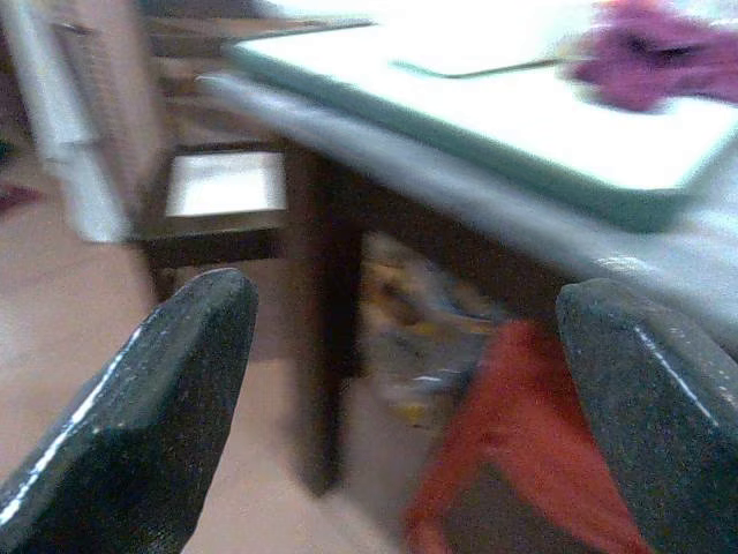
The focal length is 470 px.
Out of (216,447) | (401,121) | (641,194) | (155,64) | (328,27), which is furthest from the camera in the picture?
(155,64)

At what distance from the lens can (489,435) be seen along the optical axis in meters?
0.544

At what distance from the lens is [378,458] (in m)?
0.919

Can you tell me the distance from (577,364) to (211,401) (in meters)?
0.068

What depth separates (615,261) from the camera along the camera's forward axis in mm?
226

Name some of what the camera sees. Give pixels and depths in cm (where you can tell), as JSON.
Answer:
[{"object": "red stool", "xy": [506, 439], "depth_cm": 51.8}, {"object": "desk leg", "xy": [317, 347]}]

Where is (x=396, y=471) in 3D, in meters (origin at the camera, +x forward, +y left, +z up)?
(0.901, -0.051, -0.386)

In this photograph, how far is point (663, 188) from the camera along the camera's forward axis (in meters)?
0.232

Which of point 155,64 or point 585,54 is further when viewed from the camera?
point 155,64

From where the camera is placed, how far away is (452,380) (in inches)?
35.10

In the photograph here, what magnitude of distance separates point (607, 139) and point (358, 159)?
15.9 cm

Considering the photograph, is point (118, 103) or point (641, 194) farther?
point (118, 103)

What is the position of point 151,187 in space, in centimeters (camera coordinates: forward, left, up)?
(86.4, 40.1, 15.3)

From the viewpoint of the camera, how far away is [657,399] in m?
0.068

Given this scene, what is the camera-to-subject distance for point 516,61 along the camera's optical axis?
393mm

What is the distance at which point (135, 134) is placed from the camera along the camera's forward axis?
1079mm

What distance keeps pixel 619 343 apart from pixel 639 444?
1.6 cm

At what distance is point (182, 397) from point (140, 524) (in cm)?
1.6
